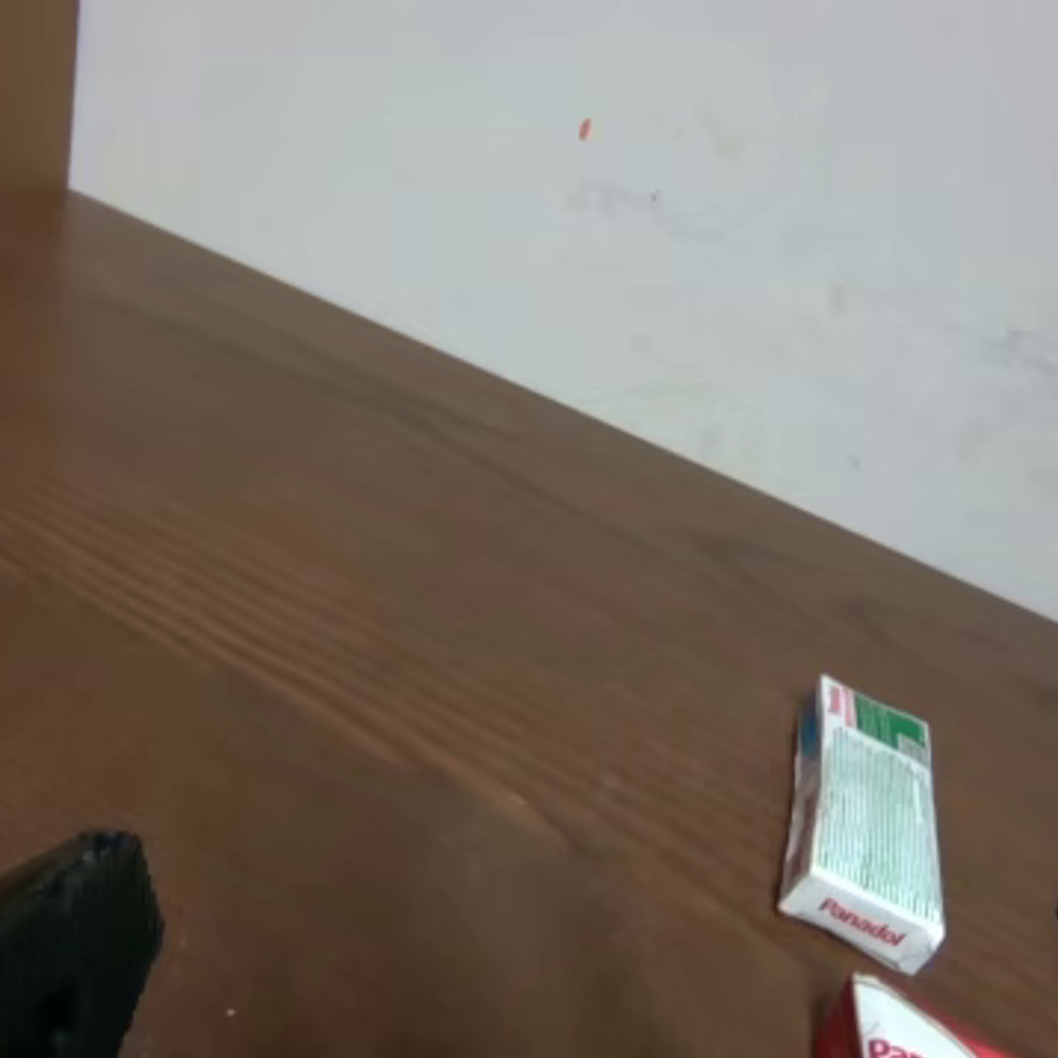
**How wide do my fingers need to spread to hold the green-and-white box near [864, 846]? In millimetres, please.**
52 mm

